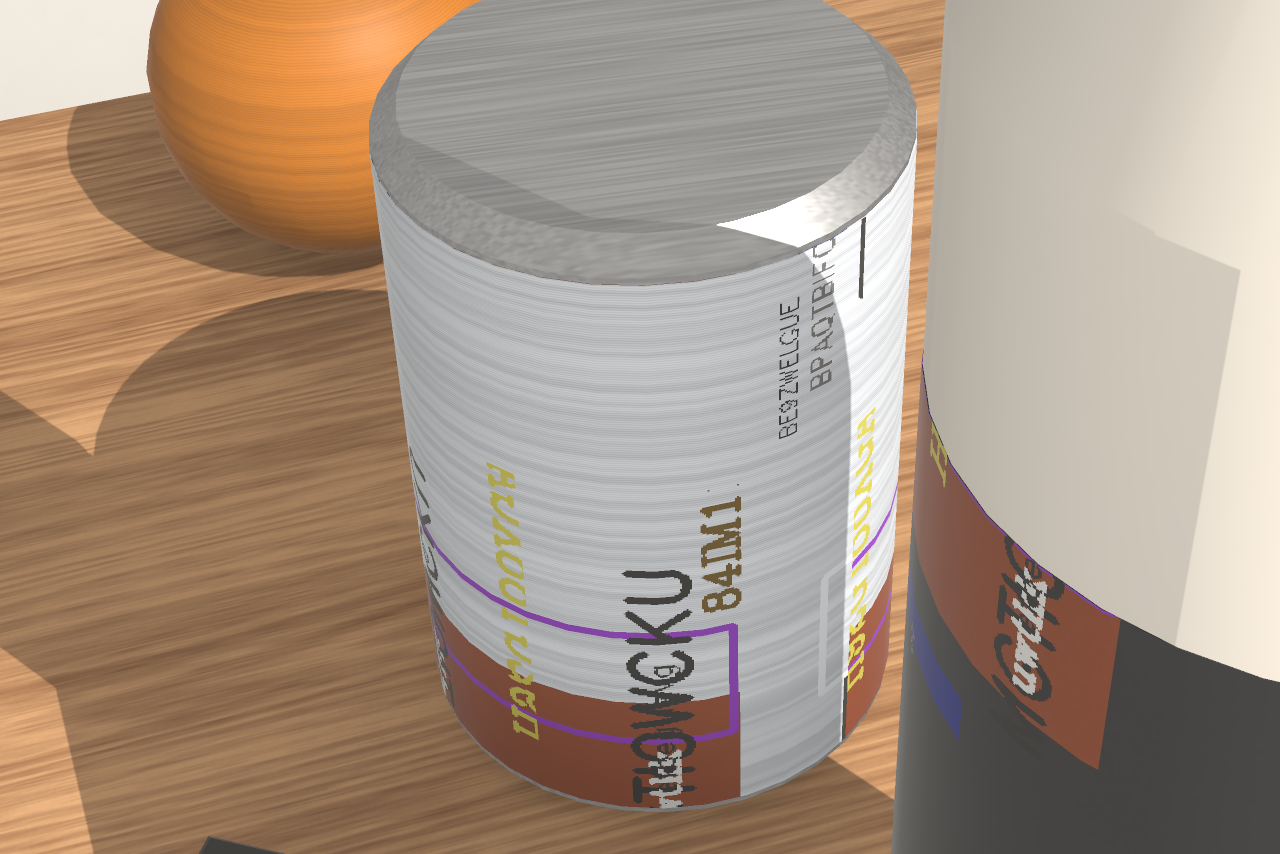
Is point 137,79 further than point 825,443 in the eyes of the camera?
Yes

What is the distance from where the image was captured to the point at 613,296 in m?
0.285

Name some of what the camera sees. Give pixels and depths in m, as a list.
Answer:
- can (652,380): 0.294 m

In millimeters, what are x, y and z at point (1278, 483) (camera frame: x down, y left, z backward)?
(4, -44, -160)

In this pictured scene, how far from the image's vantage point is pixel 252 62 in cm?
42.1

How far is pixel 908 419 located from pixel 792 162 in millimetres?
136

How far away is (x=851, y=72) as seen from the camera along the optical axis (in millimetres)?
309

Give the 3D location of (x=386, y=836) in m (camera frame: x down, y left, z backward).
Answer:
(0.063, 0.039, -0.354)

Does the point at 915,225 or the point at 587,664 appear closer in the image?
the point at 587,664

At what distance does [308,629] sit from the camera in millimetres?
387

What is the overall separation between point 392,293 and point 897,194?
0.070 m

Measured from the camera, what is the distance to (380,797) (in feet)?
1.179

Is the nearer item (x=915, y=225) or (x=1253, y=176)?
(x=1253, y=176)

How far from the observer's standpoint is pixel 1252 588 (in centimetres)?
16.7

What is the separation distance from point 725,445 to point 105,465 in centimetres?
16.0

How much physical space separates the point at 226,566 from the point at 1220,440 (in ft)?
0.870

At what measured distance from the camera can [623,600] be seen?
321 mm

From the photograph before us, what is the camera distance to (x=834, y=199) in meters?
0.291
